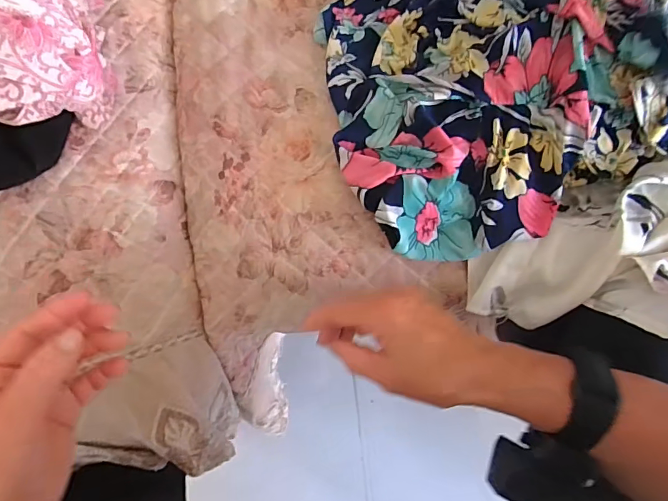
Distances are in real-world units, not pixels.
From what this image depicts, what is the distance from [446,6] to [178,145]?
0.28 meters

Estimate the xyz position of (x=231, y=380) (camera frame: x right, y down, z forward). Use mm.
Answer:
(-108, 137, 499)

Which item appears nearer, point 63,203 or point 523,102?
point 523,102

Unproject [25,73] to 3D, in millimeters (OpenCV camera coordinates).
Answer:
(-216, -126, 322)

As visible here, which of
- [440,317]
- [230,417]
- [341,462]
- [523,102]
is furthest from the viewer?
[341,462]

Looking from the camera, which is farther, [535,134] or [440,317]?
[535,134]

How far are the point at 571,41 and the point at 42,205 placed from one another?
46.7 centimetres

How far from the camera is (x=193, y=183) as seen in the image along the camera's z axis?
0.43 m

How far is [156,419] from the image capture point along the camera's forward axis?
1.379ft

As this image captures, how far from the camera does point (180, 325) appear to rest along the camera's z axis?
433mm

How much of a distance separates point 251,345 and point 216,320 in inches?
3.64

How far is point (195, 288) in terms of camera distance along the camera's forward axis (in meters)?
0.44

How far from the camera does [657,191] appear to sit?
0.37 m

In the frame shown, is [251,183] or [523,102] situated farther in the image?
[251,183]

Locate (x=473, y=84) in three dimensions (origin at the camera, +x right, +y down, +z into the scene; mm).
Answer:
(117, -139, 354)

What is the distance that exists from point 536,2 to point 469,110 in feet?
0.41

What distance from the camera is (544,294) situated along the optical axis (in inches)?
15.08

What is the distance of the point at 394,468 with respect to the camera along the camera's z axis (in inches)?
31.51

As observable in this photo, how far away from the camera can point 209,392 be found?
1.503ft

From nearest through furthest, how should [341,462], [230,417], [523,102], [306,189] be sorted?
[523,102], [306,189], [230,417], [341,462]

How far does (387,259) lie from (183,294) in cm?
19.6

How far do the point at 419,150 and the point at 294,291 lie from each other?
6.61 inches

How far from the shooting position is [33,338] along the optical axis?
29.7 cm
